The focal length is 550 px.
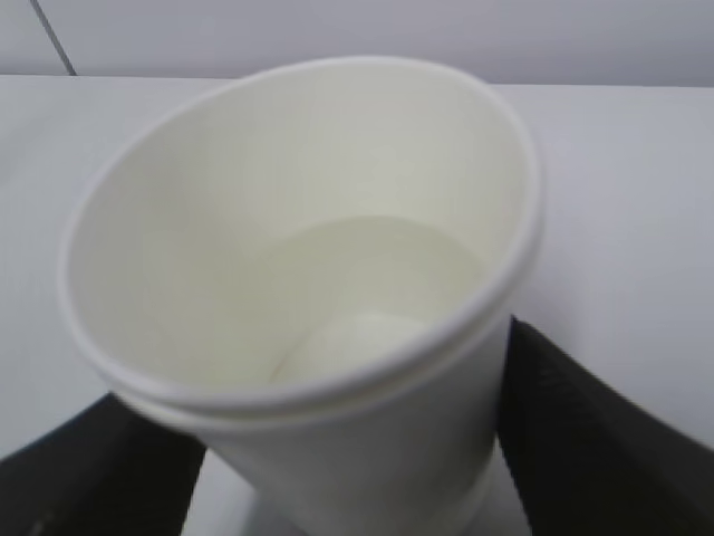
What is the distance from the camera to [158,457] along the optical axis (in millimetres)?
88

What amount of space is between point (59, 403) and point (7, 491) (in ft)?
0.419

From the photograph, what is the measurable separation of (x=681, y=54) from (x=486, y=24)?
0.086m

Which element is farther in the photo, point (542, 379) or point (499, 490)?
point (499, 490)

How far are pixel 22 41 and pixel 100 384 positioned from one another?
0.334 m

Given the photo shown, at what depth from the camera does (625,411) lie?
0.082 m

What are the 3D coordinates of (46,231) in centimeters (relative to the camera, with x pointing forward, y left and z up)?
(25.3, 14.4, 0.7)

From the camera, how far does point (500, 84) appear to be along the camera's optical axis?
0.927ft

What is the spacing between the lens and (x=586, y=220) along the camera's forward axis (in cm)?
18.8

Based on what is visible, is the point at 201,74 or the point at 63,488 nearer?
the point at 63,488

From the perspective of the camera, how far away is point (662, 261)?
169 millimetres

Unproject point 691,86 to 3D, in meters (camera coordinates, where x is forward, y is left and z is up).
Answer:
(0.247, -0.148, 0.072)

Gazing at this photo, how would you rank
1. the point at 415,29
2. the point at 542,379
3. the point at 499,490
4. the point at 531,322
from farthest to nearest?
the point at 415,29
the point at 531,322
the point at 499,490
the point at 542,379

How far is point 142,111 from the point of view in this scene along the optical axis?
12.68 inches

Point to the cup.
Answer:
(312, 278)

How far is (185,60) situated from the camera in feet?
1.157

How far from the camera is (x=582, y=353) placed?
0.153 metres
